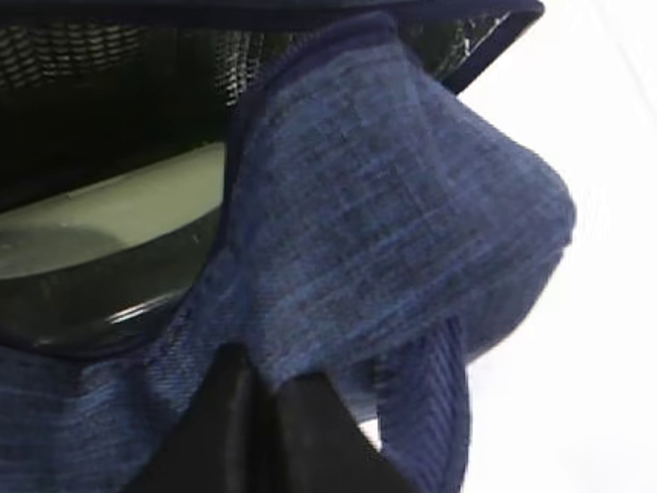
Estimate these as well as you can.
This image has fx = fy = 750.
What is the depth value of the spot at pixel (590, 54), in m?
0.464 m
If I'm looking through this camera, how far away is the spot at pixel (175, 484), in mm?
78 mm
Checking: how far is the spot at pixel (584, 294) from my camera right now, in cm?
42.6 cm
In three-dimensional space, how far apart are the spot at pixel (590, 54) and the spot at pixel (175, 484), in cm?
44.5 cm
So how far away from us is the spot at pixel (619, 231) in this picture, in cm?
44.5 cm
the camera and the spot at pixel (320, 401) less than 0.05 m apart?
no
